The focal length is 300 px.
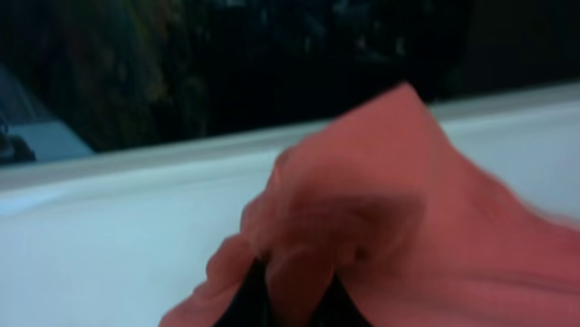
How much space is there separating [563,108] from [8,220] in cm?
64.7

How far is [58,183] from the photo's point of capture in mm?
312

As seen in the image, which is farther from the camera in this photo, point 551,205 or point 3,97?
point 551,205

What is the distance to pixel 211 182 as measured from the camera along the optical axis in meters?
0.327

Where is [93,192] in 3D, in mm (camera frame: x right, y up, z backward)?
(-216, -30, -317)

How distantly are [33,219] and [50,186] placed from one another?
0.140 ft

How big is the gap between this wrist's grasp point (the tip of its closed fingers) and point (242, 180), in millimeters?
240

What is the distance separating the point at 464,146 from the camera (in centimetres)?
34.2

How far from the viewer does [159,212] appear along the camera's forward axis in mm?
334

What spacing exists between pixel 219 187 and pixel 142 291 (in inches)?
7.10

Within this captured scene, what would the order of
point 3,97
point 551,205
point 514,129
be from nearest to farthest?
point 3,97, point 514,129, point 551,205

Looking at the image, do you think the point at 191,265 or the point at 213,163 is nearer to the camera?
the point at 213,163

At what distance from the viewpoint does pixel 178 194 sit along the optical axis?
32.9cm

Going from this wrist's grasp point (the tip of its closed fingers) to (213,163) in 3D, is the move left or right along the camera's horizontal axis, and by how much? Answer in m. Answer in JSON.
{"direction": "left", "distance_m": 0.086}

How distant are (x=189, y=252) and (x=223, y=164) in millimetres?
120

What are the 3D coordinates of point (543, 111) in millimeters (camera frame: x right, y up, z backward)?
(304, 64, -352)

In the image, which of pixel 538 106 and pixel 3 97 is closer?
pixel 3 97

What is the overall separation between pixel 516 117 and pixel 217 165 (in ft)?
1.172

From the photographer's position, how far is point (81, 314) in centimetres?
37.7

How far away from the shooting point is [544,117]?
35.2 centimetres

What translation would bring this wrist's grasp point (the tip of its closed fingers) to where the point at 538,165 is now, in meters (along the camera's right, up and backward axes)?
(0.314, 0.032, -0.275)

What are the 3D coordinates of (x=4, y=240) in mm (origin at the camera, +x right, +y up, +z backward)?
(-314, -82, -317)

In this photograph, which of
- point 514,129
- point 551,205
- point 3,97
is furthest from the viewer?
point 551,205

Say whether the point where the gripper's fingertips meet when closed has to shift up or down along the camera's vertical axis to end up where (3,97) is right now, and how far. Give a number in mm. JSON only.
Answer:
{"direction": "up", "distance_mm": 103}

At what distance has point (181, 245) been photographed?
0.352 metres

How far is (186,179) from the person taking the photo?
1.067 ft

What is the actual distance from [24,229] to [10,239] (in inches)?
0.75
